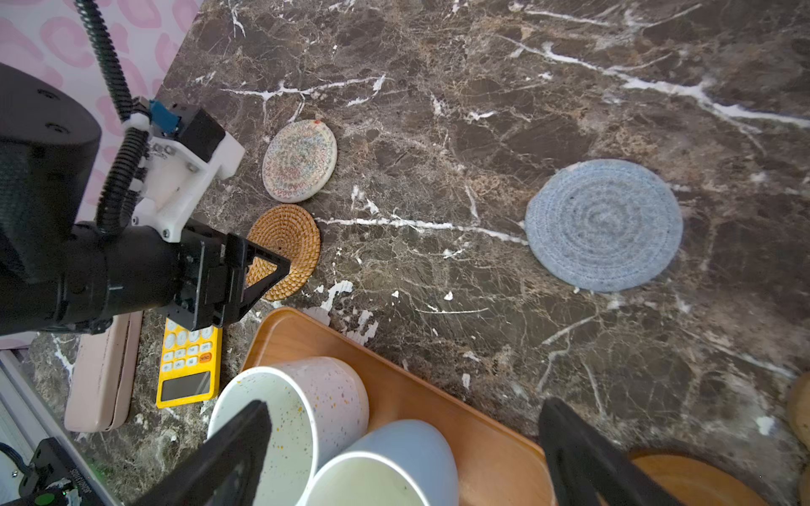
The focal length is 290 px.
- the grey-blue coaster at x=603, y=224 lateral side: Right.
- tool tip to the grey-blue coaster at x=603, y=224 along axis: 0.152m.
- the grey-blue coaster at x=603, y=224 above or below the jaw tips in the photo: Above.
